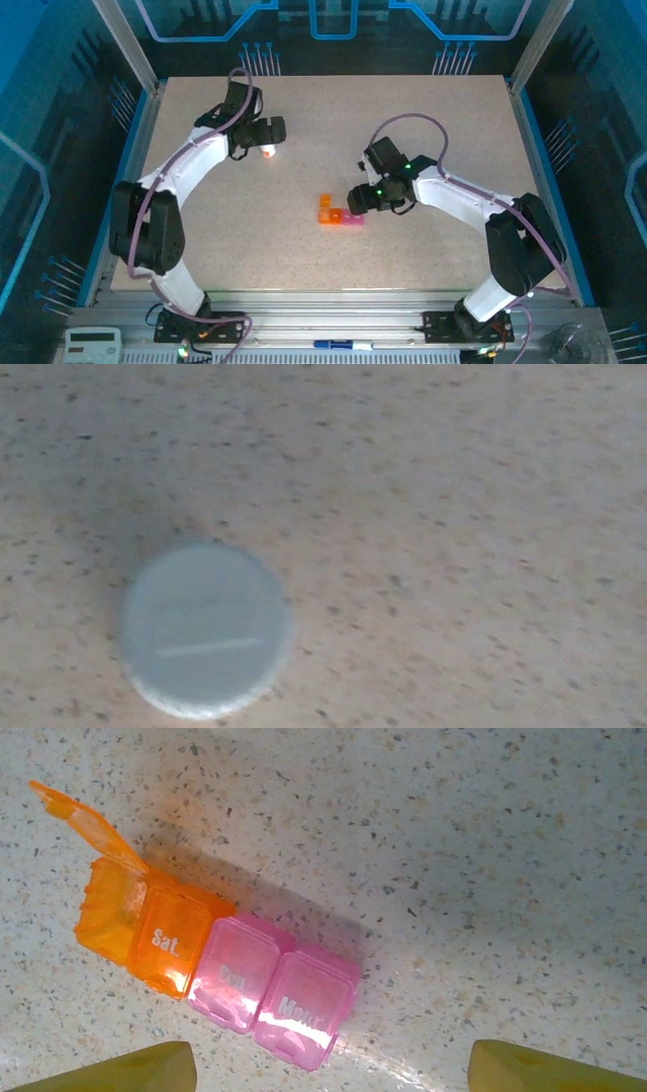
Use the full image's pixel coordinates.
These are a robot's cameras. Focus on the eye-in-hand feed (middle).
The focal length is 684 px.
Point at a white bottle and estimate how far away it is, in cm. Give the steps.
Pixel: (205, 628)
Edges: (205, 543), (205, 718)
Span in the image = 718 - 543 = 175 px
Physical span ≈ 4.1 cm
Distance from the camera = focal length · physical span / span in the image = 684 · 4.1 / 175 = 16.0 cm
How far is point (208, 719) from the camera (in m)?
0.24
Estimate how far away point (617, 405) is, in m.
0.28
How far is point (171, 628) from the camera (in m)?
0.16
